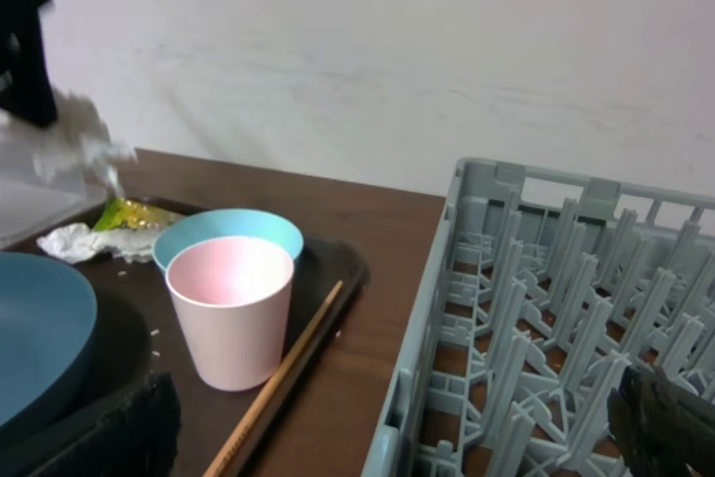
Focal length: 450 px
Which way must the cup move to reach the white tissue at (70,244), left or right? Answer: left
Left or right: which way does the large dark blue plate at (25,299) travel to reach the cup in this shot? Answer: right
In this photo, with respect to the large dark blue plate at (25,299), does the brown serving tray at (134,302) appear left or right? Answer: right
